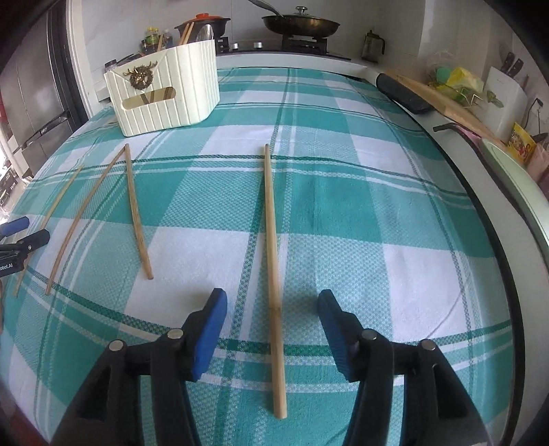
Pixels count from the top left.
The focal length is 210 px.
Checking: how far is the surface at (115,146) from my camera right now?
The range from the camera to the surface at (115,146) is 249 mm.
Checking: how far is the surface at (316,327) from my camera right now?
The range from the camera to the surface at (316,327) is 114 mm.
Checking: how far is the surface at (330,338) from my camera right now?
The range from the camera to the surface at (330,338) is 90 mm.
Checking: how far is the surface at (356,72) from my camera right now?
The range from the camera to the surface at (356,72) is 477 mm.
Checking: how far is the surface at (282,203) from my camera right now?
The range from the camera to the surface at (282,203) is 169 mm.
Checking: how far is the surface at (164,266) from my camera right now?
The range from the camera to the surface at (164,266) is 135 mm.
